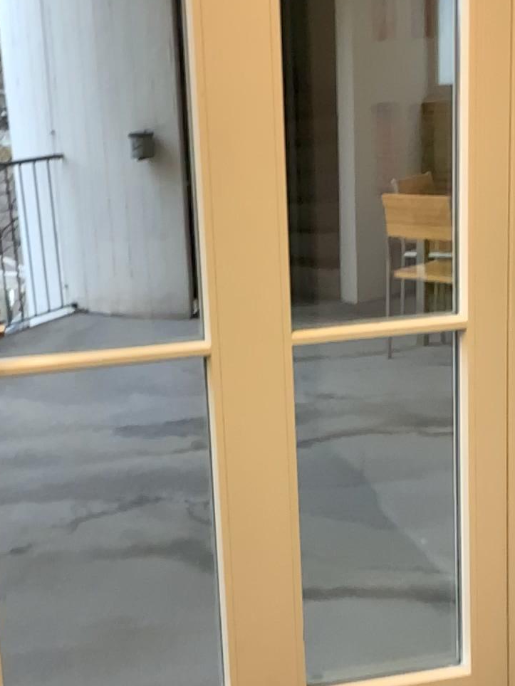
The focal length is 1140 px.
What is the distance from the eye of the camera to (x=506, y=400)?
235 cm

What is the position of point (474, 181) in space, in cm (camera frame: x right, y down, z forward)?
(42, -31, 224)

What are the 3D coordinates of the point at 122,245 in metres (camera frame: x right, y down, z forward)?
(-0.55, -0.39, 4.58)

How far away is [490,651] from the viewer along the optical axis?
2.48 metres

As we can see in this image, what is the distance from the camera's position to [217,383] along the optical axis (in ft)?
7.25

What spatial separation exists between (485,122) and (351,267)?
1.66 meters

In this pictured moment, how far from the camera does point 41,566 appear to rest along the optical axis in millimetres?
3503

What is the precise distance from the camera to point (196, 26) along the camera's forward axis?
2.08 metres

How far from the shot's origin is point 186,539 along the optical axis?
12.1 feet

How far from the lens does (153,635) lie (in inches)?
121

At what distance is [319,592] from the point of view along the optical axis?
3.27 metres

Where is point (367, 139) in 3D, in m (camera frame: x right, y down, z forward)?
(0.33, -0.62, 3.48)

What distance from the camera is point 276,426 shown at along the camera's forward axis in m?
2.24
